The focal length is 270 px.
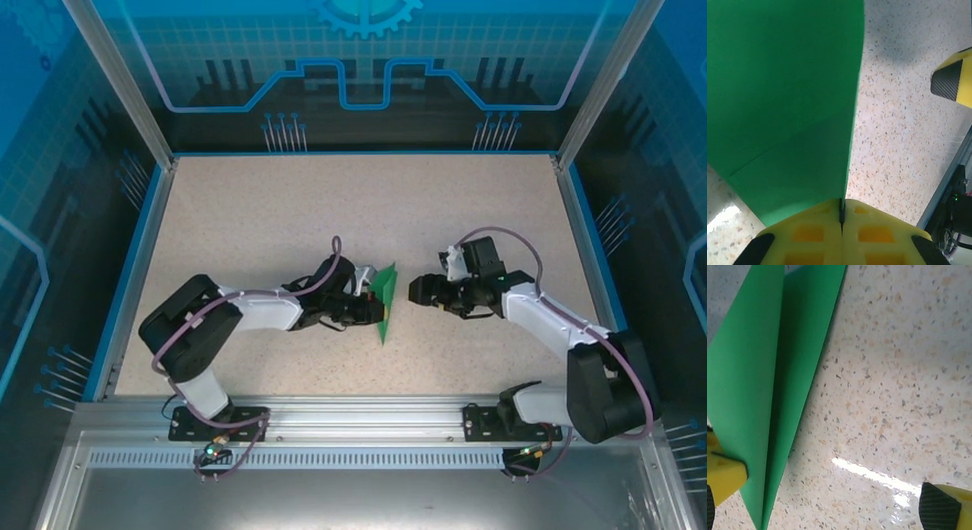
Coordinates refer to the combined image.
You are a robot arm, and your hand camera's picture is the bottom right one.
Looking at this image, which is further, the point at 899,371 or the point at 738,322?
the point at 899,371

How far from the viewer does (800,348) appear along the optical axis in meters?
0.182

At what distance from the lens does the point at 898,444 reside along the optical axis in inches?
6.14

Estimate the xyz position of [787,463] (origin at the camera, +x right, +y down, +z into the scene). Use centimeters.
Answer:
(-4.2, 5.2, 21.0)

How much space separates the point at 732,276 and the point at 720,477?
17.1cm

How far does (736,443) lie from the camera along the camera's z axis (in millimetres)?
151

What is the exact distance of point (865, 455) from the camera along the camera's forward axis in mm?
169

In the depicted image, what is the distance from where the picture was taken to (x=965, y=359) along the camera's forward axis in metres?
0.133

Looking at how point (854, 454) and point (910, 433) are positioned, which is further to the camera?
point (854, 454)

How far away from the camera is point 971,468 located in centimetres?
13.6

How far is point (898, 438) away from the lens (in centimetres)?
15.6

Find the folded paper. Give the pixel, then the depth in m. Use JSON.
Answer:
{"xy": [765, 375], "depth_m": 0.143}

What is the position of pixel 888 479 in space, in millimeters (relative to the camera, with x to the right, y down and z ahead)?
(29, 48, 162)

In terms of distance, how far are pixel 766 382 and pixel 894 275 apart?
90mm

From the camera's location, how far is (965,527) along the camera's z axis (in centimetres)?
7.1

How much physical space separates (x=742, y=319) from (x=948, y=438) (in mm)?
118

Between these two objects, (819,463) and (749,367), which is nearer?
(749,367)

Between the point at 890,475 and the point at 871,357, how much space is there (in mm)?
70
